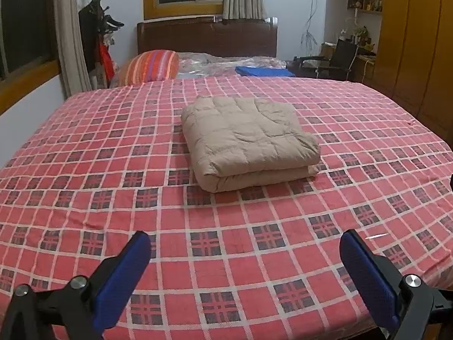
Q1. If you stood opposite the camera facing the lens, which side is the striped pillow seen at x=151, y=66 on, right or left?
A1. right

Q2. Assuming grippers parked at each side edge of the image and the closer one picks things up, will the right gripper pick up the striped pillow seen at x=151, y=66?
A2. no

